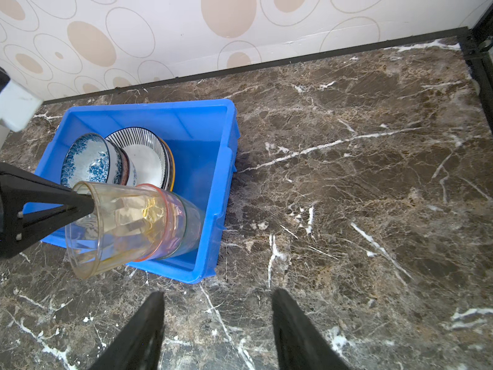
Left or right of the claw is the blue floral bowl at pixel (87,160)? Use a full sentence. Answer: Measured against the claw, the blue floral bowl at pixel (87,160) lies left.
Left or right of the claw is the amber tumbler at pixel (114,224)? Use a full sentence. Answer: Measured against the claw, the amber tumbler at pixel (114,224) lies left.
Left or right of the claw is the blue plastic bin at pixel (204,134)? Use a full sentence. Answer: Measured against the claw, the blue plastic bin at pixel (204,134) lies left.
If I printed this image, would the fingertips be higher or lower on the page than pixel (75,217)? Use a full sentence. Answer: The fingertips are lower in the image.
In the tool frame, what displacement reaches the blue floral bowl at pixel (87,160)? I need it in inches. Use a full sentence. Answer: In the end effector's own frame, reaching the blue floral bowl at pixel (87,160) takes a move of 8.9 in left, 1.7 in down and 11.1 in forward.
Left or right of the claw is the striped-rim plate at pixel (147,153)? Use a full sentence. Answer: Measured against the claw, the striped-rim plate at pixel (147,153) lies left.
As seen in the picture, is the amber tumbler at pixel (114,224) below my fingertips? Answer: No.
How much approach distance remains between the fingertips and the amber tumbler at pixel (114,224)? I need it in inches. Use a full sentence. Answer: Measured along the approach axis, the fingertips are short of the amber tumbler at pixel (114,224) by 3.3 in.
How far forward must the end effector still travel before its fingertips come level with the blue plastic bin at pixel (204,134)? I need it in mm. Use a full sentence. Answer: Along where the gripper points, the separation between its tips and the blue plastic bin at pixel (204,134) is 327 mm.
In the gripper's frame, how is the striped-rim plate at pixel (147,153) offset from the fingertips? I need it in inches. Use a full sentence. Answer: The hand-frame displacement from the fingertips to the striped-rim plate at pixel (147,153) is 5.2 in left, 1.8 in down and 12.7 in forward.
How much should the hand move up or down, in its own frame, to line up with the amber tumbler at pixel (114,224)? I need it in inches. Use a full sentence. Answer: The up/down offset of the amber tumbler at pixel (114,224) from the tool axis, in the gripper frame, is 0.9 in down.
